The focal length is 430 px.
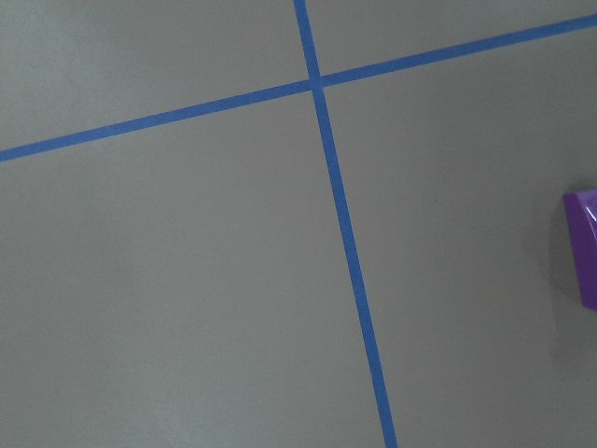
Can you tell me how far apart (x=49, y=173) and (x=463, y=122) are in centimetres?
36.5

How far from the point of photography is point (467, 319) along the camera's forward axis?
1.171ft

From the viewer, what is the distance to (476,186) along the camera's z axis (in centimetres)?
35.8

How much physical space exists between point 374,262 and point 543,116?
0.600 ft

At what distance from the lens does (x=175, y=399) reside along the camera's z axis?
37.8 cm

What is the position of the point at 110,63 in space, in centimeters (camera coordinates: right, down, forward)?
(-16.9, -14.7, 38.9)

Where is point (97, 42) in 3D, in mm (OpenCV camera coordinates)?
(-182, -166, 390)

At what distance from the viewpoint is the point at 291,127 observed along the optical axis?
1.223ft

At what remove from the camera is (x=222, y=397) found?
1.227 feet

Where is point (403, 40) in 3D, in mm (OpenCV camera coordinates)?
(88, -157, 366)

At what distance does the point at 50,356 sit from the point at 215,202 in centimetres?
20.4

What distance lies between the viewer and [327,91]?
0.37 m

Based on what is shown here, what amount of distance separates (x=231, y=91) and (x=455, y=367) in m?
0.30

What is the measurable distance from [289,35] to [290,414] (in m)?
0.33

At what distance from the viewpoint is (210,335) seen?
0.38 metres

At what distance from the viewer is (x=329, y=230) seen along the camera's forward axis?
368 millimetres

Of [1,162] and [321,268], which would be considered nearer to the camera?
[321,268]

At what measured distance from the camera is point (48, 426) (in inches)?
15.24

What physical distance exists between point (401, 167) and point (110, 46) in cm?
28.0

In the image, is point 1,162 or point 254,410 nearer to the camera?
point 254,410
